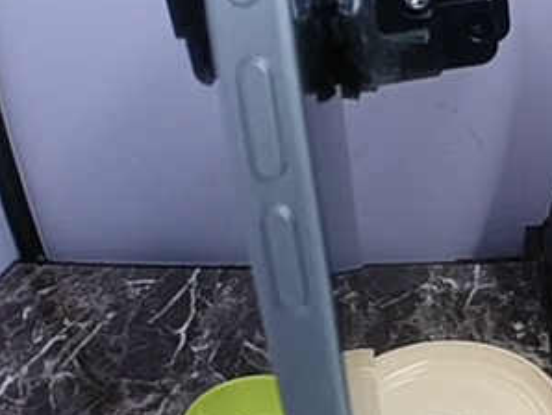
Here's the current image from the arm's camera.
Query: Let me know the depth of pixel 76,162. In m, please.
Result: 0.878 meters.
Query: Let me know the depth of pixel 150,356. In m, please.
Result: 0.657 meters.
Query: Let me know the depth of pixel 512,199. In m, please.
Result: 0.748 meters.
